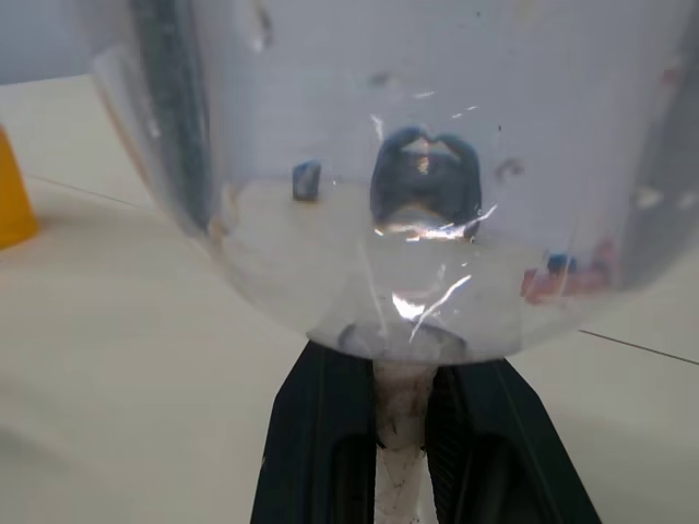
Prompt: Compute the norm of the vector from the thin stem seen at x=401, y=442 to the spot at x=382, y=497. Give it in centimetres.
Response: ~1.4cm

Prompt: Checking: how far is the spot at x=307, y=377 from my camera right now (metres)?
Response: ~0.068m

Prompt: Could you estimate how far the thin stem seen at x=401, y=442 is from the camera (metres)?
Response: ~0.078m

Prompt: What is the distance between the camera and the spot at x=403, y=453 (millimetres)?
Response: ~79mm

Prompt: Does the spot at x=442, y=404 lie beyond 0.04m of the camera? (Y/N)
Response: Y

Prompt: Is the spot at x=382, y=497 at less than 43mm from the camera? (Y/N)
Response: N

